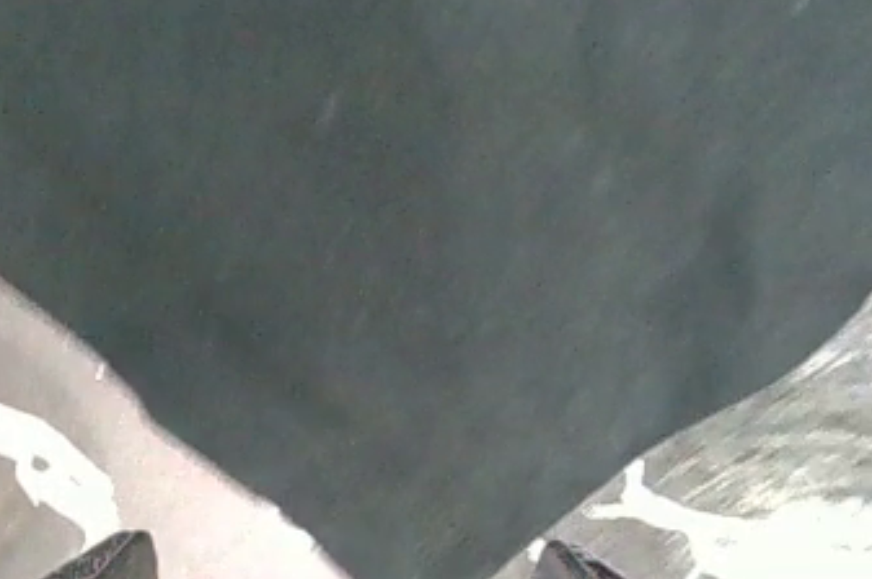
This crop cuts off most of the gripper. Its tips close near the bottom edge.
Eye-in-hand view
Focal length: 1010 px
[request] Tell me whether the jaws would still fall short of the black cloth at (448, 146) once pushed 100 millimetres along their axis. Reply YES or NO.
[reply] NO.
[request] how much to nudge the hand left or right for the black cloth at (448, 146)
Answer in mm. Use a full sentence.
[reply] To be in line with the black cloth at (448, 146), the fingertips should slide 15 millimetres to the right.
